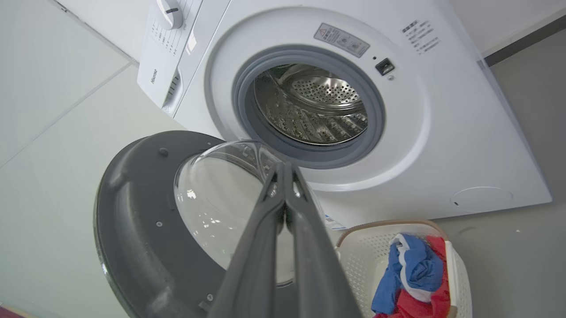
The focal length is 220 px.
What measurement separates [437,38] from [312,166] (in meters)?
0.399

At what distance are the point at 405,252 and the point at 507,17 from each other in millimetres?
804

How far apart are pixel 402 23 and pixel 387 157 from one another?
285mm

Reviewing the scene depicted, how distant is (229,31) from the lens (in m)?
0.372

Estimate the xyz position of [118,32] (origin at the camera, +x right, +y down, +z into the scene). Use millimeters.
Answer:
(-901, -696, 1182)

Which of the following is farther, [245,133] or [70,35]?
[70,35]

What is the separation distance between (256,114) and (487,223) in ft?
2.078

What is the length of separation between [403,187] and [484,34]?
0.641 metres

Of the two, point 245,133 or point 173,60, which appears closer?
point 173,60

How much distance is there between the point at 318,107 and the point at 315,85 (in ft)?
0.289

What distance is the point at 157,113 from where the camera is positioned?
1.209 m

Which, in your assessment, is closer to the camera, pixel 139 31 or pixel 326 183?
pixel 326 183

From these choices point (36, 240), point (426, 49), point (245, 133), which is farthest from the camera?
point (36, 240)

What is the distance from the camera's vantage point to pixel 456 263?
0.399m

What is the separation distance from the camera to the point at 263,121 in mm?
611

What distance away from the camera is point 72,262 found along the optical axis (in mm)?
818

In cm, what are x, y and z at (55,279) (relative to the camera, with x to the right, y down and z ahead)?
(-84.8, 46.0, 77.5)

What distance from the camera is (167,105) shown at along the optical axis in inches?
23.97

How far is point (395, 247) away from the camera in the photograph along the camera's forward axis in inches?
21.77

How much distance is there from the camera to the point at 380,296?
0.535 m

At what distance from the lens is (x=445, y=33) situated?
0.882 ft

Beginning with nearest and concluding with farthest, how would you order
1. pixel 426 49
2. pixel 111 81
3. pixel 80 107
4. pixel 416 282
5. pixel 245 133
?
pixel 426 49 → pixel 416 282 → pixel 245 133 → pixel 80 107 → pixel 111 81

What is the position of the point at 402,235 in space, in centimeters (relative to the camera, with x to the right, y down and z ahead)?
(30.7, 19.7, 54.6)
